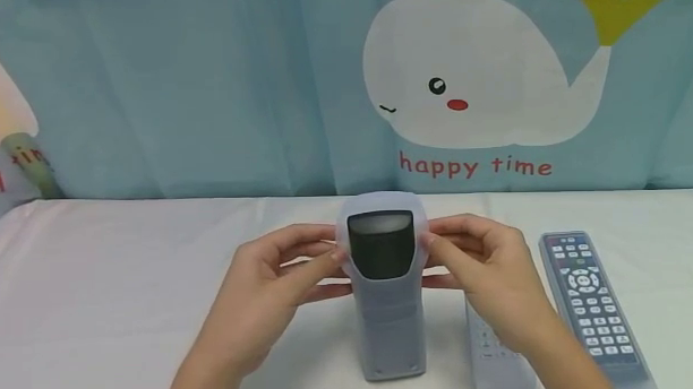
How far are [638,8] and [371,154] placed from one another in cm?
33.8

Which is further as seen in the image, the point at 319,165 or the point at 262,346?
the point at 319,165

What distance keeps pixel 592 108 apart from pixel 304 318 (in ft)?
1.242

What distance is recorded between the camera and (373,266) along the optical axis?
409 millimetres

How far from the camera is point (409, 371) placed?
0.473 m

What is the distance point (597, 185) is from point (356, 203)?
0.368 meters

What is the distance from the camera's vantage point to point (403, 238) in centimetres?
40.1

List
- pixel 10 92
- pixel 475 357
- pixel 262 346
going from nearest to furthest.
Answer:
pixel 262 346 → pixel 475 357 → pixel 10 92

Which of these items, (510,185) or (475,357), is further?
(510,185)

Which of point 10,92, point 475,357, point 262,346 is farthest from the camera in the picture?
point 10,92

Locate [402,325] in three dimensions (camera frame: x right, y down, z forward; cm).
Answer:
(4.7, 11.9, 44.4)

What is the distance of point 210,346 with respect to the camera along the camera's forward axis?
1.179ft

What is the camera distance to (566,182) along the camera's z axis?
0.616 metres

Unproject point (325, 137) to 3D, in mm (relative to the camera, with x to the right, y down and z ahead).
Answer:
(-23, -71, 602)

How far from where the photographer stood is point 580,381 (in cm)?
32.8

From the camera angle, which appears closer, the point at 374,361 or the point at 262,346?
the point at 262,346

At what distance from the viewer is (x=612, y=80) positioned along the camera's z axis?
1.613 ft

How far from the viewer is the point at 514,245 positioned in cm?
37.8

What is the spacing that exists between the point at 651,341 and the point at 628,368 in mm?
58

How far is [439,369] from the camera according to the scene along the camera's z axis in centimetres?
48.5

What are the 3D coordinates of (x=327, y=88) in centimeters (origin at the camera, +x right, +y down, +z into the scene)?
(-2.0, -12.4, 55.5)

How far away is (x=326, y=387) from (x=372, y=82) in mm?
325

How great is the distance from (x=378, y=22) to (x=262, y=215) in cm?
29.8
